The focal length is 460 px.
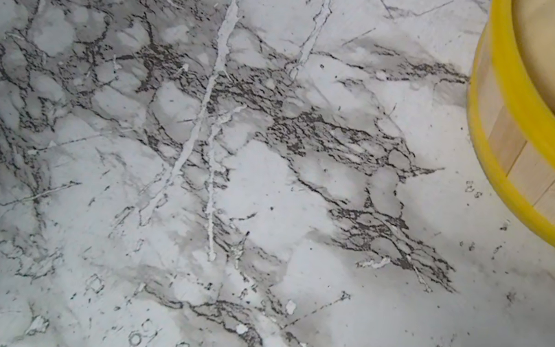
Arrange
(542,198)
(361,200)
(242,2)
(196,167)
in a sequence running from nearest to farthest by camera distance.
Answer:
(542,198), (361,200), (196,167), (242,2)

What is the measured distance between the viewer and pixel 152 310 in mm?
229

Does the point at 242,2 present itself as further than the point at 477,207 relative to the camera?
Yes

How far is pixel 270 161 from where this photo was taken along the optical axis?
244 millimetres

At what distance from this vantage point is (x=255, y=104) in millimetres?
259

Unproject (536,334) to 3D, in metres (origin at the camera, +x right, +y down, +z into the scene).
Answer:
(0.115, 0.068, 0.184)

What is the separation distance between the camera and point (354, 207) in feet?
0.739

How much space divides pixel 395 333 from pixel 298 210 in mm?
73

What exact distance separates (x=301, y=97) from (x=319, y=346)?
12.1cm

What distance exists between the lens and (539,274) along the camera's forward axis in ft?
0.631

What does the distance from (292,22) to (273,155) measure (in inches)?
3.07

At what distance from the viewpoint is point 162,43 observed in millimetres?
286

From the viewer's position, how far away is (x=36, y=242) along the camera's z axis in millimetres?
255

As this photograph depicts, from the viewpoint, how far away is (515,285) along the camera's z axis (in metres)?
0.193

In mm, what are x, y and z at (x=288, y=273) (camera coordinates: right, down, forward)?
(6, 45, 220)

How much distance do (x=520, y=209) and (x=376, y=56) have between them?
4.39 inches

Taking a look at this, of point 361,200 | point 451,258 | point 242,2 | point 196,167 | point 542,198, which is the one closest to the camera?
point 542,198

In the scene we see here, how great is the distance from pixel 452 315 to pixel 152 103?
0.616ft

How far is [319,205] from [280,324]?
0.056 m

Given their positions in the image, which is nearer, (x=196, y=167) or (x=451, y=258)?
(x=451, y=258)

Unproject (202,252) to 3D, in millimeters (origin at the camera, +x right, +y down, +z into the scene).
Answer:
(-33, 36, 234)

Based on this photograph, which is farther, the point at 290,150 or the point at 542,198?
the point at 290,150

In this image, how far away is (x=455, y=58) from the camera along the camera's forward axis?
244 millimetres
